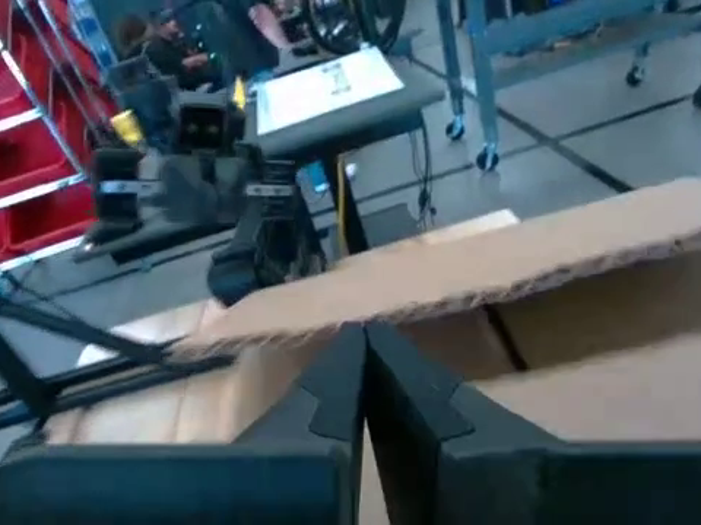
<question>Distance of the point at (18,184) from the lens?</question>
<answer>2534mm</answer>
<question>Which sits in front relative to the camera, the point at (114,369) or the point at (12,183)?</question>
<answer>the point at (114,369)</answer>
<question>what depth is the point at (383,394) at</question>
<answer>85mm</answer>
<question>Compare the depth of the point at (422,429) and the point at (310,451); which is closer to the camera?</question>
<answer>the point at (310,451)</answer>
